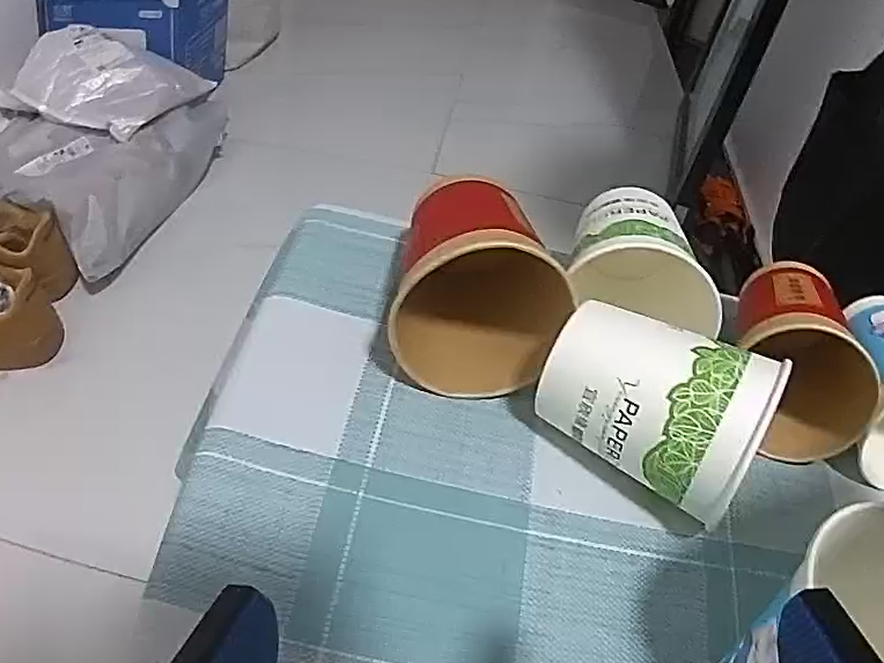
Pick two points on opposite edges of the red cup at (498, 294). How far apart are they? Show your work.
True span ≈ 6.8 cm
Edge pixels: (398, 275), (573, 308)
Apparent span = √((573 - 398)² + (308 - 275)²) = 178 px
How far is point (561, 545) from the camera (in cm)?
25.1
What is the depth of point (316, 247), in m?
0.32
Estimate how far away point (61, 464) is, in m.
0.65
